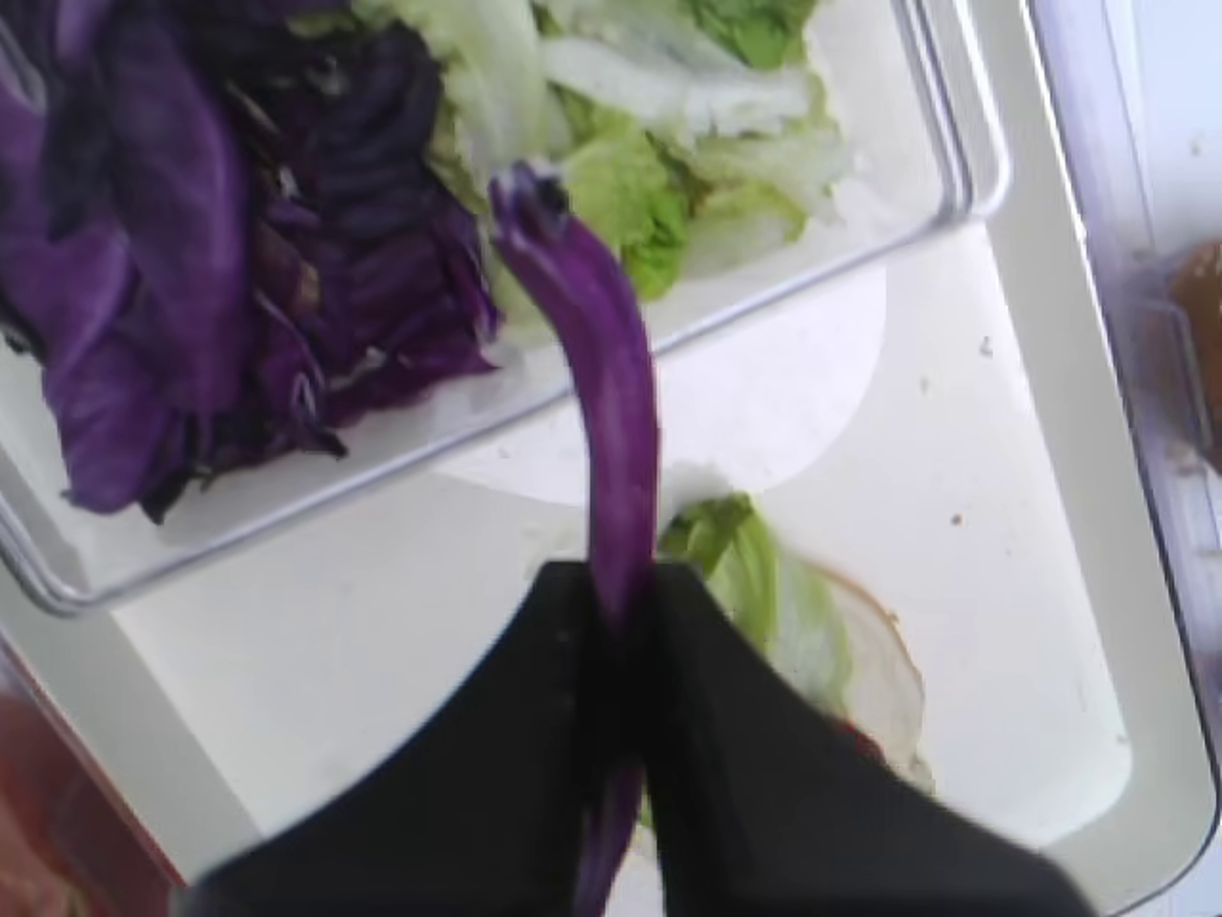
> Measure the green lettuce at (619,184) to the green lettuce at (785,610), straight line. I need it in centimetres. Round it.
Roughly 11 cm.
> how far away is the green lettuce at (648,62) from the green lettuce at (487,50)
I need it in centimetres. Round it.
Roughly 3 cm.
